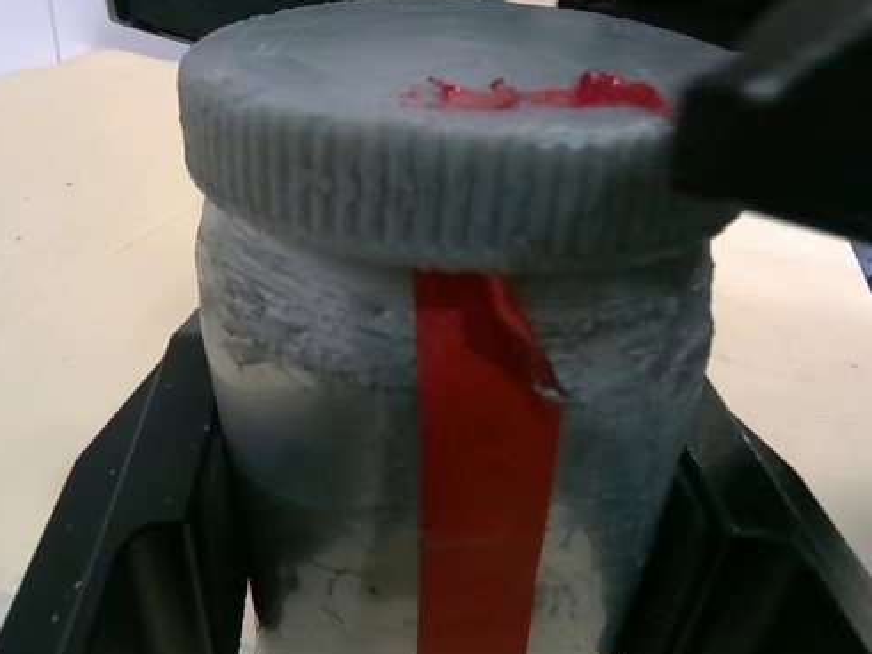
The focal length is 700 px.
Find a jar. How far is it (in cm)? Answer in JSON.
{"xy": [611, 281], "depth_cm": 5.4}
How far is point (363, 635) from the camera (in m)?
0.06
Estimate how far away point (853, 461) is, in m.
0.25
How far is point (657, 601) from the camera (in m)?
0.06
